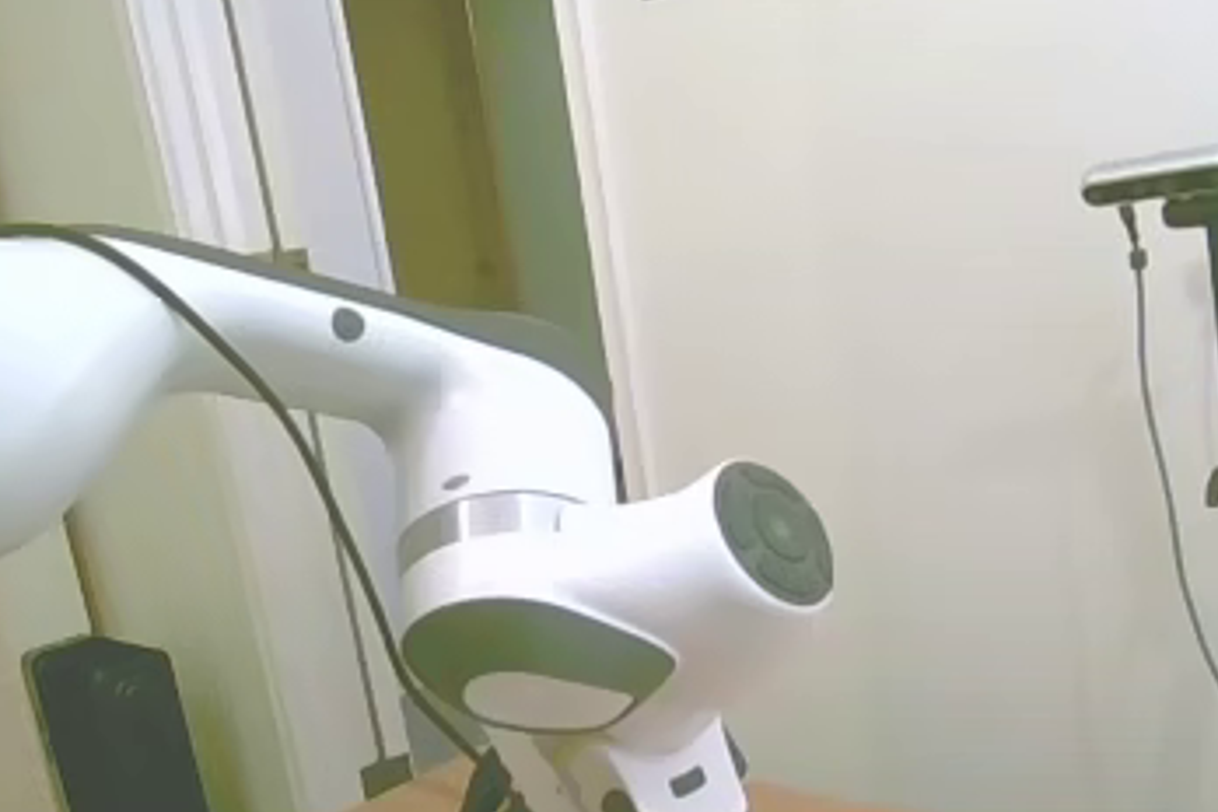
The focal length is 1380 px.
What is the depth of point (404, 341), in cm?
56.4
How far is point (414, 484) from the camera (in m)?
0.57
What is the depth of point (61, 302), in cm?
43.9
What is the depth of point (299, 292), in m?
0.53
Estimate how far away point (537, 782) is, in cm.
72.2
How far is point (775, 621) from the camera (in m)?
0.56
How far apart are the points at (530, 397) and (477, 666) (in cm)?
11.7
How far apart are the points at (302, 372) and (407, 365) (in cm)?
4.2
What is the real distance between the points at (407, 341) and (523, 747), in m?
0.24
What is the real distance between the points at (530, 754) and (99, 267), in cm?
34.0
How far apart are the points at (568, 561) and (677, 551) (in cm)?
4.3
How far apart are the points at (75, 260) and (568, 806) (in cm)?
36.1
